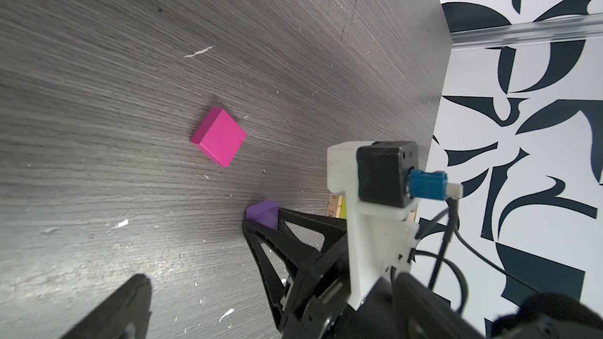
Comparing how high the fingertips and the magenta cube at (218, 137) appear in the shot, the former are lower.
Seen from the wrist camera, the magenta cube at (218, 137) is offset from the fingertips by 3.4 centimeters to the left.
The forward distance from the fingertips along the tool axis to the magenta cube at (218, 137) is 10.1 centimeters.
